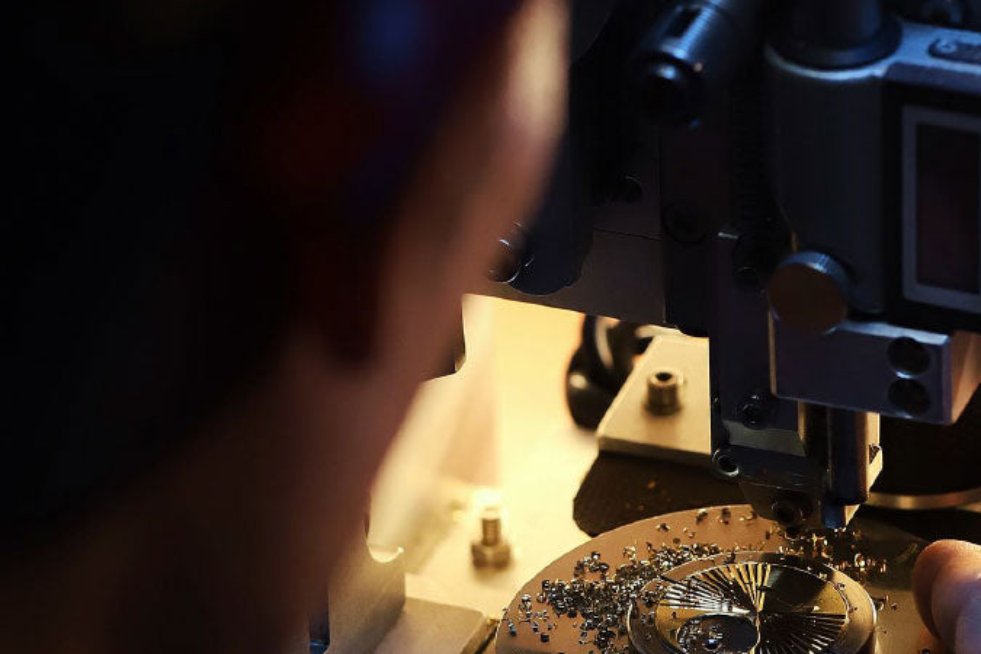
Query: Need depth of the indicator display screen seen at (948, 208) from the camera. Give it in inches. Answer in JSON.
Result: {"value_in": 27.2}
